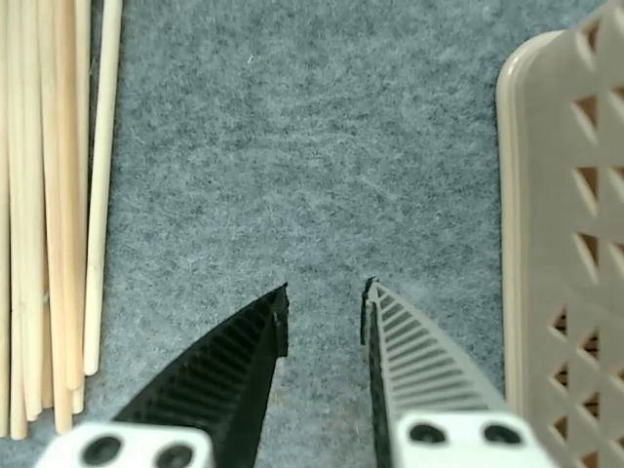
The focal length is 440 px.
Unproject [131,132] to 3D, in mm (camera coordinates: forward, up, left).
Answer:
(155, 36, 63)

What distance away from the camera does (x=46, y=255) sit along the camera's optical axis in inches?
6.18

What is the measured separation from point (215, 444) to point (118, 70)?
0.130 m

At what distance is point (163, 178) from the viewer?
0.513 ft

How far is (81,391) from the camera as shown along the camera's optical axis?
165mm

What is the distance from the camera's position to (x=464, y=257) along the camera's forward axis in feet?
0.501

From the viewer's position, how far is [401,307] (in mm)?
120

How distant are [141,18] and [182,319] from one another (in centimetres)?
10.6

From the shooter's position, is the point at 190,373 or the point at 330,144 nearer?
the point at 190,373

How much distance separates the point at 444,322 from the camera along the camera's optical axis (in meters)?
0.156

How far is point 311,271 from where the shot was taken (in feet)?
0.515

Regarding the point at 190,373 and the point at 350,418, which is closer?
the point at 190,373

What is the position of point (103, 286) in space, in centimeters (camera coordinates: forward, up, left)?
(16.3, -1.9, 7.7)

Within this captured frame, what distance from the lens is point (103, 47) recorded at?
0.149m

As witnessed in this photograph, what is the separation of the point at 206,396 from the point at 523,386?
11.8cm

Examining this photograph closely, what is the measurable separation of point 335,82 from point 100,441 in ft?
0.397

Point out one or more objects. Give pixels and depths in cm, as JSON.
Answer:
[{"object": "carpet", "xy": [293, 146], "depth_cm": 15.2}]

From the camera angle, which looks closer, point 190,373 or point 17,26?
point 190,373
